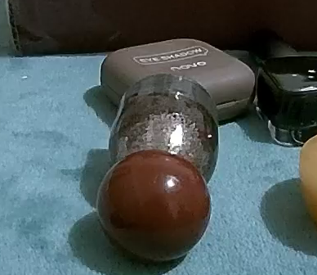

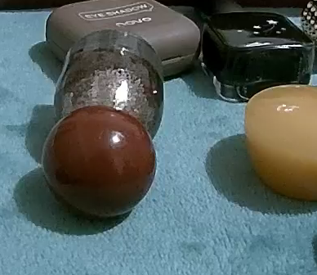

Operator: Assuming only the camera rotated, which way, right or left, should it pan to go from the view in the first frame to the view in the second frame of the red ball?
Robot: Right.
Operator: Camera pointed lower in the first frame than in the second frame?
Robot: No.
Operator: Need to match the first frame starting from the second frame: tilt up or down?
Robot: Up.
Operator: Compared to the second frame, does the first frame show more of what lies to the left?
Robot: Yes.
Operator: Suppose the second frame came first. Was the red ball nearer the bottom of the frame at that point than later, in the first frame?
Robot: No.
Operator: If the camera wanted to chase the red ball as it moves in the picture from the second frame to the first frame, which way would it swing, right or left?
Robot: Right.
